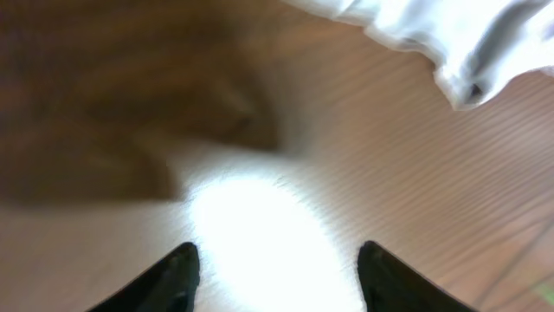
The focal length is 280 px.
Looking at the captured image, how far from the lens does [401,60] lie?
0.418 feet

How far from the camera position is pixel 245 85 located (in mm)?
110

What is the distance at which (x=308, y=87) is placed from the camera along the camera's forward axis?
118 mm

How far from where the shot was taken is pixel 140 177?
0.11m

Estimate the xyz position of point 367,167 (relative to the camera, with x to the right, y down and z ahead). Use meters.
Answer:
(0.044, 0.006, 0.139)

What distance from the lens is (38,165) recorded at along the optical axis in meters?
0.10

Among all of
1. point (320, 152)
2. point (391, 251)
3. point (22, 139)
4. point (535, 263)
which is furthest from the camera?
point (535, 263)

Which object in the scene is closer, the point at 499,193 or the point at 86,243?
the point at 86,243

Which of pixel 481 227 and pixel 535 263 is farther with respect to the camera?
pixel 535 263

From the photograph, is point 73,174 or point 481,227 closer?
point 73,174

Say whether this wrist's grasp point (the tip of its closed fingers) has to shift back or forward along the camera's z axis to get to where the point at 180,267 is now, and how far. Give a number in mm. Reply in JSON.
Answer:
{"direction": "back", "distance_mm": 17}

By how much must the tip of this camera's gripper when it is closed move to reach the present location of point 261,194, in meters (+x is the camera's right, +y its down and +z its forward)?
(-0.007, -0.017, 0.031)

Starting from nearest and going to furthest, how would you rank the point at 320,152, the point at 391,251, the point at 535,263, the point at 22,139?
the point at 22,139, the point at 320,152, the point at 391,251, the point at 535,263

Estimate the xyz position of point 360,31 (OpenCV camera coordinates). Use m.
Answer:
(0.034, -0.052, 0.118)

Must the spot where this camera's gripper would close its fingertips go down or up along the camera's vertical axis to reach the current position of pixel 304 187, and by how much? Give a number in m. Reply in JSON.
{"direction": "up", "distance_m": 0.019}

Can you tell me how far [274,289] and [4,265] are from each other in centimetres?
11.1

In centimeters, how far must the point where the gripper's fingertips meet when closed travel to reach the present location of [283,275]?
5.5

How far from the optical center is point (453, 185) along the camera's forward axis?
0.532ft

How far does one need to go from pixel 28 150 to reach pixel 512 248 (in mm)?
282

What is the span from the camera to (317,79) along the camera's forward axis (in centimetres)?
11.8

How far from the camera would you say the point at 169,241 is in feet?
0.39

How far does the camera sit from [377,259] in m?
0.08

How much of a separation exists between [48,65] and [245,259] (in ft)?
0.35

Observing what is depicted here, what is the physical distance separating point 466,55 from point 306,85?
0.08 m

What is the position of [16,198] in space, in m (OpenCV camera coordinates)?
(-0.092, 0.015, 0.097)

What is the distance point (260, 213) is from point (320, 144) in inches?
1.64

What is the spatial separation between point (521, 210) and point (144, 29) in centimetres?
24.5
